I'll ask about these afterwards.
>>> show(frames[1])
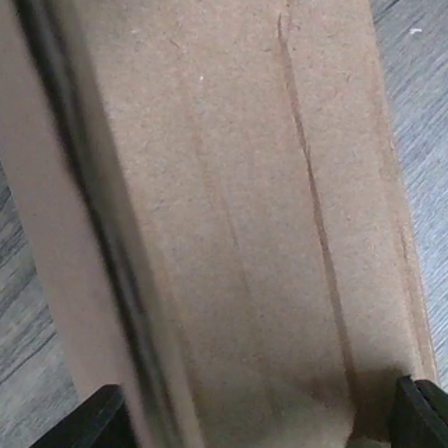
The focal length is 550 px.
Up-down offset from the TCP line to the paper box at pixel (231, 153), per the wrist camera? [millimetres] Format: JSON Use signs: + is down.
{"down_mm": -45}
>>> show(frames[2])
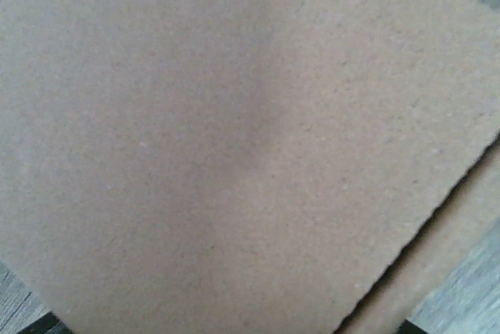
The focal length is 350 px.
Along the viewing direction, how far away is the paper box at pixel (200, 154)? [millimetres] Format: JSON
{"answer_mm": 58}
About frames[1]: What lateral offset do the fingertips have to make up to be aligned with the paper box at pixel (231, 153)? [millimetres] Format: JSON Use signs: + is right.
{"right_mm": -6}
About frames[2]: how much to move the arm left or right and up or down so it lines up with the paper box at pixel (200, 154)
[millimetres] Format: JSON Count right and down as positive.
{"right_mm": -4, "down_mm": -52}
